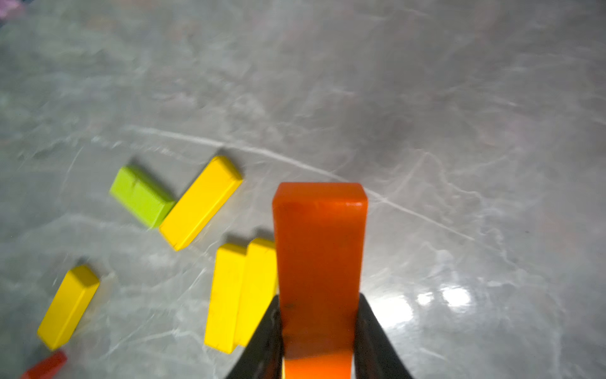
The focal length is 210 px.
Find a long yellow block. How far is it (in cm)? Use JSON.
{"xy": [217, 182], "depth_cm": 19.4}
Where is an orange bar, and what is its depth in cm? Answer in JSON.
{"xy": [318, 211], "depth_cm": 6.5}
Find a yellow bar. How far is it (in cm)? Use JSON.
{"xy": [228, 277], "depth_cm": 19.9}
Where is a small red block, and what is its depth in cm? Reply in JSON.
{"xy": [60, 358], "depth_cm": 25.8}
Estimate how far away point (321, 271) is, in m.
0.070
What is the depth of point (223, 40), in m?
0.202
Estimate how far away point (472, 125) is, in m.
0.166
